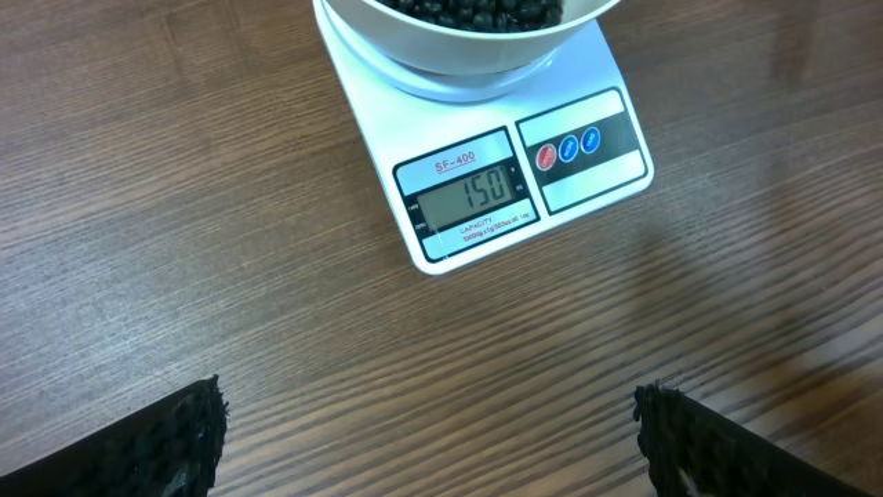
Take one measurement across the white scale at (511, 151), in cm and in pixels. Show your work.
Actual size ≈ 14.9 cm
Edges: (366, 142), (607, 46)
Size in the image = √((607 − 366)² + (142 − 46)²) = 259 px
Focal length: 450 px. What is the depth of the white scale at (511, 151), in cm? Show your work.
Distance from the camera = focal length × actual size ÷ size in the image = 450 × 14.9 ÷ 259 = 25.9 cm
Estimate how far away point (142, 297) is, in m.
0.230
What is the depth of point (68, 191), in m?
0.231
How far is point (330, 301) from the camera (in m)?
0.243
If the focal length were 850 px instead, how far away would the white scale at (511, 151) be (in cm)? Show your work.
Distance from the camera = focal length × actual size ÷ size in the image = 850 × 14.9 ÷ 259 = 48.9 cm
